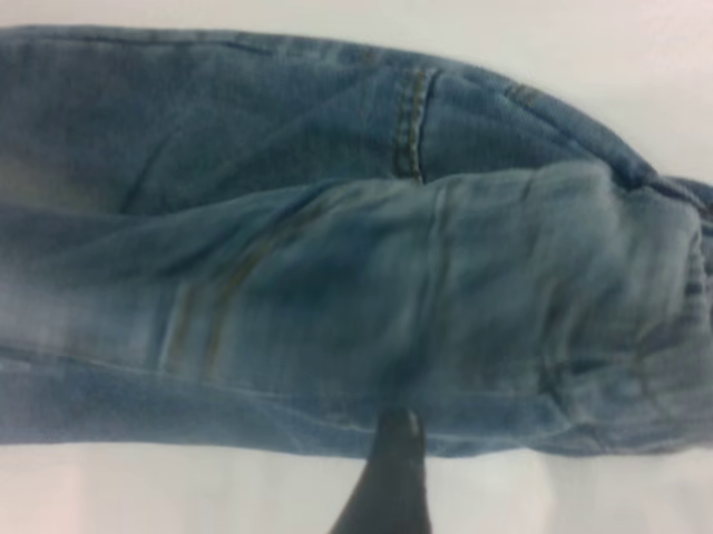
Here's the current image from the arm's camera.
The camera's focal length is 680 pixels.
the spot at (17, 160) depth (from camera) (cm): 34.1
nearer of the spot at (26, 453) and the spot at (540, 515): spot at (540, 515)
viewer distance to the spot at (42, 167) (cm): 33.6
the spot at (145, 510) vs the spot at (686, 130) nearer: spot at (686, 130)
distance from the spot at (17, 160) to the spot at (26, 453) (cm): 14.3
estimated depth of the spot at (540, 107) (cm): 25.6
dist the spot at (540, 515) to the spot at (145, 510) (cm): 16.3
